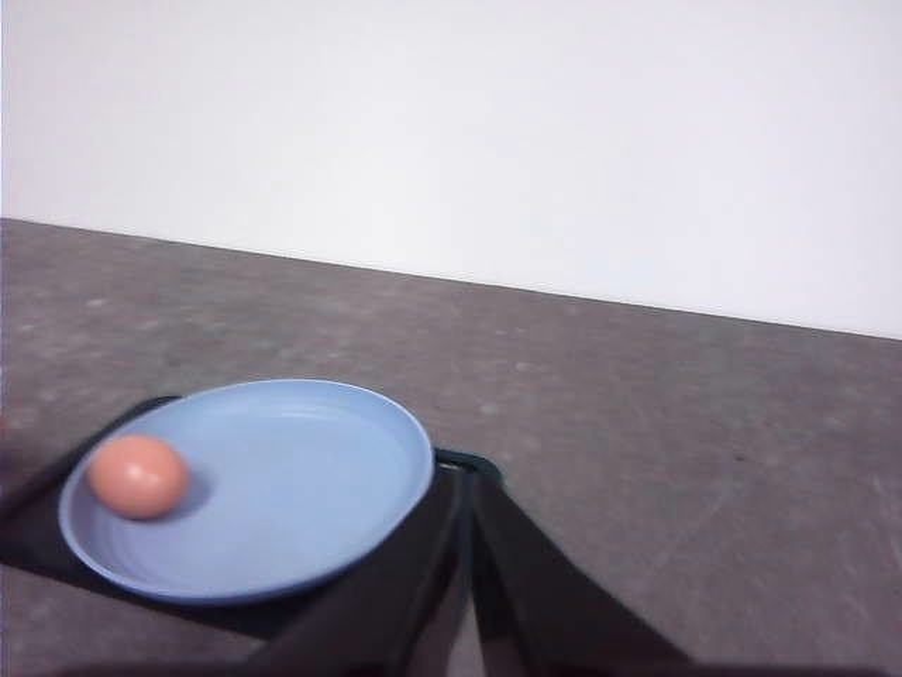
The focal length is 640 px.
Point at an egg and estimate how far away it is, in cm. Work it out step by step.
Position in the image: (136, 473)
Endpoints: (97, 449), (178, 503)
Span in pixels = sqrt((178 - 97)^2 + (503 - 449)^2) = 97 px
Real span ≈ 5.4 cm
Distance = focal length * real span / span in pixels = 640 * 5.4 / 97 = 35.6 cm
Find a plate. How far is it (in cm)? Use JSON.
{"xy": [307, 468], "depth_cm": 40.2}
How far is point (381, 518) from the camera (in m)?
0.361
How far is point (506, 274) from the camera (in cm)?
75.3
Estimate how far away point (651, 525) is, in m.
0.395
